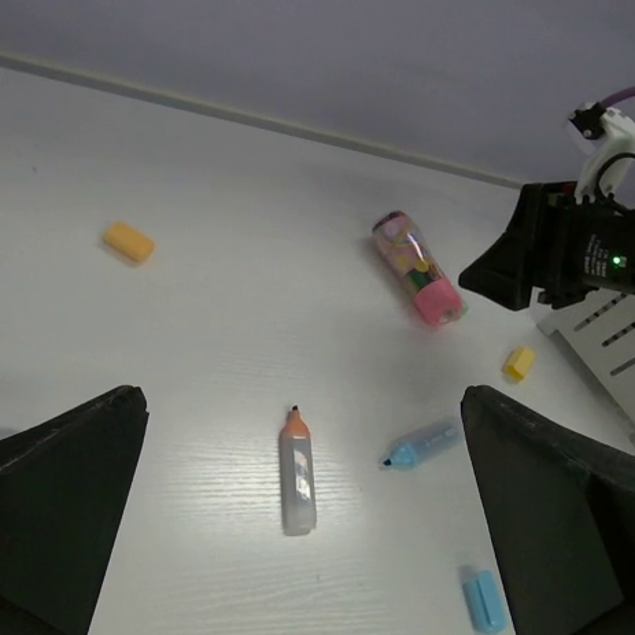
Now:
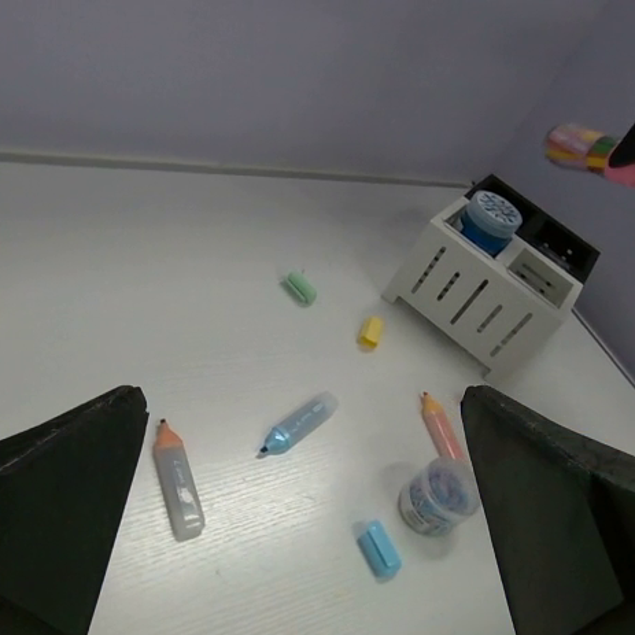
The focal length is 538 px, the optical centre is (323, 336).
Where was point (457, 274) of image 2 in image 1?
[634, 324]
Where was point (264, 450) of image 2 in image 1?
[387, 463]
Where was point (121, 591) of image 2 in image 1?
[224, 570]
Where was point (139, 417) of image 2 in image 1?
on the gripper
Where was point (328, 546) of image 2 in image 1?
[431, 582]
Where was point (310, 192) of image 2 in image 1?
[482, 197]
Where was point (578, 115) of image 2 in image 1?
out of view
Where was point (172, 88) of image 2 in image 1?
[369, 66]
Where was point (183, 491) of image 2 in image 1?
[301, 485]
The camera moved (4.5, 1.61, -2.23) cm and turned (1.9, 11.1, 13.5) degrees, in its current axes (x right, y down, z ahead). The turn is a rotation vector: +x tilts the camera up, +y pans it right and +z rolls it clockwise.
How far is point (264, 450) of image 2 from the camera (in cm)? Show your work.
Same point in image 1: (387, 463)
Lens distortion: small
With the camera's turn undone = (387, 463) rotated by (-1.9, -11.1, -13.5) degrees = (313, 474)
Parallax in x = 313 − 264 = 49 px
Pixels from centre = 313 − 323 = -10 px
Depth = (focal length × move right − pixels from centre × move ahead) / parallax = (538 × 4.5 − (-10) × (-2.23)) / 49 = (2421 − 22.3) / 49 = 2398.7 / 49 = 49.0 cm
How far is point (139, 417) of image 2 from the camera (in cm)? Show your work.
Same point in image 1: it moves with the camera, so can't triangulate
Depth ≈ 14.8 cm
